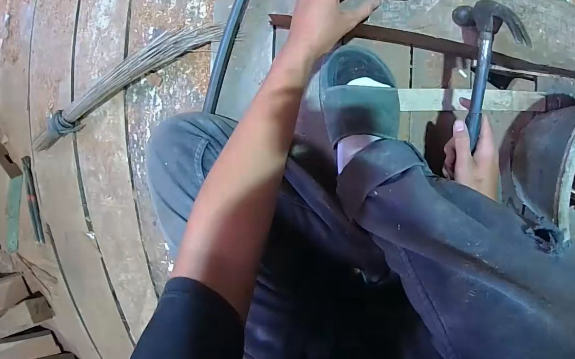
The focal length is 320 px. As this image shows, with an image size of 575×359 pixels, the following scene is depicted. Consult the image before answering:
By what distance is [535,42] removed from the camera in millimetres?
328

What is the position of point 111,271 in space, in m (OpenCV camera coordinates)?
(-0.422, 0.215, 0.634)

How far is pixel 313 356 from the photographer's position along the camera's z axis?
319mm

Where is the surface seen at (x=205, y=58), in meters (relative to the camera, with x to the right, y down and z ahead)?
(-0.141, -0.191, 0.479)

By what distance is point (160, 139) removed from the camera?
0.37 meters

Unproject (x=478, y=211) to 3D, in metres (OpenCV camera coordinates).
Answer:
(0.159, 0.030, 0.232)

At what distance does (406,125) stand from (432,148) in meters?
0.06

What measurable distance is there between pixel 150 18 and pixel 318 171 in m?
0.40

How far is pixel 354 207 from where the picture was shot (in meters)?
0.38

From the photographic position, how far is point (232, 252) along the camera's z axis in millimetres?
251

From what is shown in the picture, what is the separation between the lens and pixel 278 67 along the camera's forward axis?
1.036ft

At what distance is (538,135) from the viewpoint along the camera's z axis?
37.2 cm

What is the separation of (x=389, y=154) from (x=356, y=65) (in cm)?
13.9

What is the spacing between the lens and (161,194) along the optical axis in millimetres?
373

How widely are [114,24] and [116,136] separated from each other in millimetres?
206

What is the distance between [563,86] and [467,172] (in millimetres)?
347

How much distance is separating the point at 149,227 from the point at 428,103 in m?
0.56

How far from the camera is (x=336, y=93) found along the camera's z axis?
41.9cm
